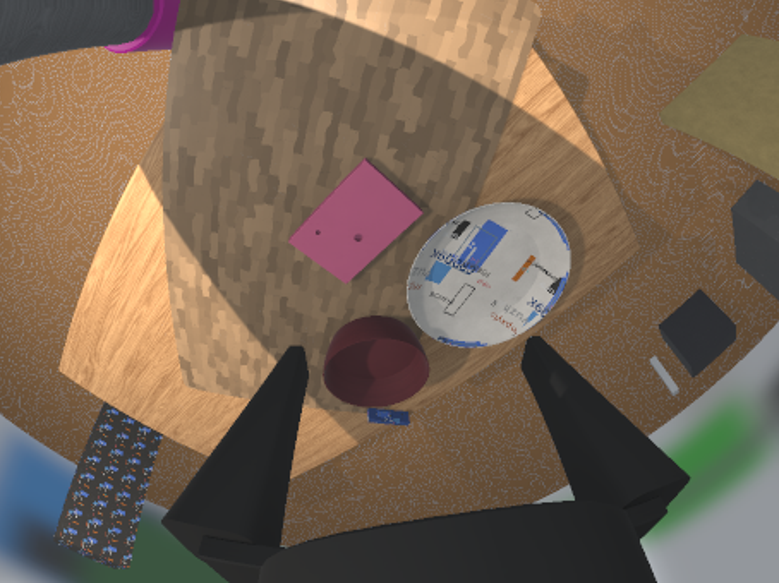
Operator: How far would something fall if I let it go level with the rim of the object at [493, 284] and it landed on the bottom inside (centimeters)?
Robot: About 2.3 centimetres.
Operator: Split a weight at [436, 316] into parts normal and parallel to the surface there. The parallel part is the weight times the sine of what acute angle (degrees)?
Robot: About 26 degrees.
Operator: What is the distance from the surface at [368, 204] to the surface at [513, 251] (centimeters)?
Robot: About 19.8 centimetres.
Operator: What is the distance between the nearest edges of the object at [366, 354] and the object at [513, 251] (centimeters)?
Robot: About 1.4 centimetres.
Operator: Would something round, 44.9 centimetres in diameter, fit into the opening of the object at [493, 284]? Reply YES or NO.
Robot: NO.
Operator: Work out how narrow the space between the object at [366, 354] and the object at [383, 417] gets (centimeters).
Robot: About 7.8 centimetres.
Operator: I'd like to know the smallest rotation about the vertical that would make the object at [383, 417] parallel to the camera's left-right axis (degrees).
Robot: About 18 degrees.
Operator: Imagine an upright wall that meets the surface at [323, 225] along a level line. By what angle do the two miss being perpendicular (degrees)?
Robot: About 2 degrees.
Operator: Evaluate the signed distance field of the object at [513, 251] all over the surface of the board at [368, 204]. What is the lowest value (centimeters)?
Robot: About 2.5 centimetres.
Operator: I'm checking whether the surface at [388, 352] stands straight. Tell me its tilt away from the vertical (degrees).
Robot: About 90 degrees.
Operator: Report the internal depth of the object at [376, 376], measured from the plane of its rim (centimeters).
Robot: About 4.9 centimetres.
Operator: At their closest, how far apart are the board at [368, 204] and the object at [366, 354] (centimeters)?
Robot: About 6.1 centimetres.
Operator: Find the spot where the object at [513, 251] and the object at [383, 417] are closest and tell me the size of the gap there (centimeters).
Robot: About 19.7 centimetres.
